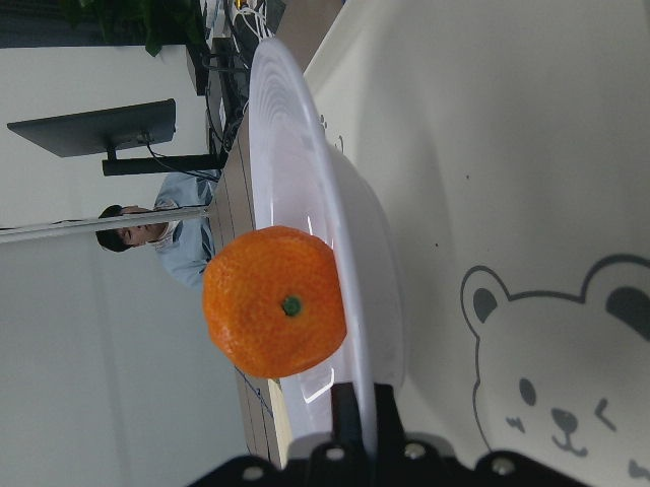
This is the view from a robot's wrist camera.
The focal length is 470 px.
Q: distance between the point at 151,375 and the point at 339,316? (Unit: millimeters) 2323mm
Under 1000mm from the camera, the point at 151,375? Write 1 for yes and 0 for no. 0
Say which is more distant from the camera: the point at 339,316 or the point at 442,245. the point at 442,245
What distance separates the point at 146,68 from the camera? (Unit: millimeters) 2447mm
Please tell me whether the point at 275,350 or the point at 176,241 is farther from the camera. the point at 176,241
